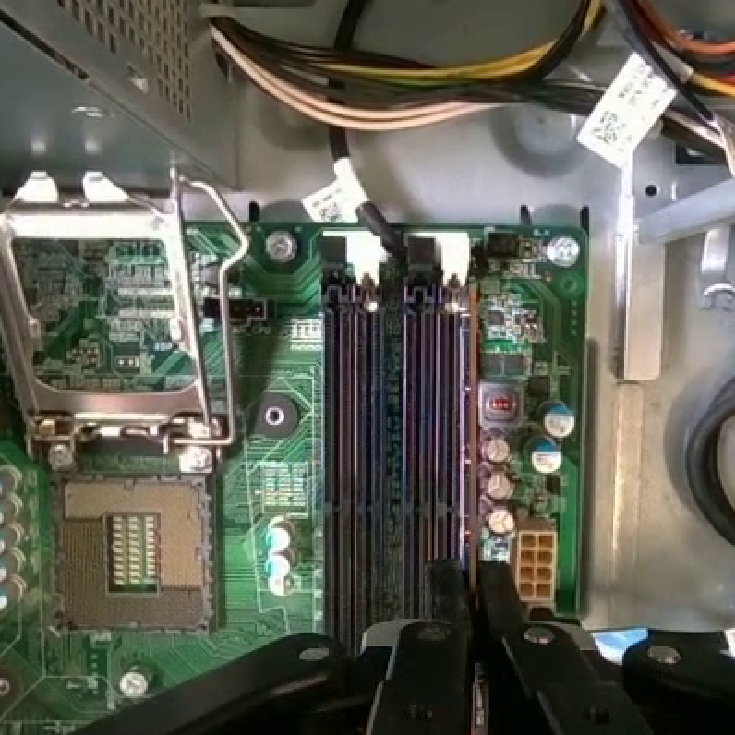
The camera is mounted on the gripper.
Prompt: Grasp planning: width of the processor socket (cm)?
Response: 4.0

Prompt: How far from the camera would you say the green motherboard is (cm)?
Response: 19.2

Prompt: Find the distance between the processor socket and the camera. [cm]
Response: 19.2

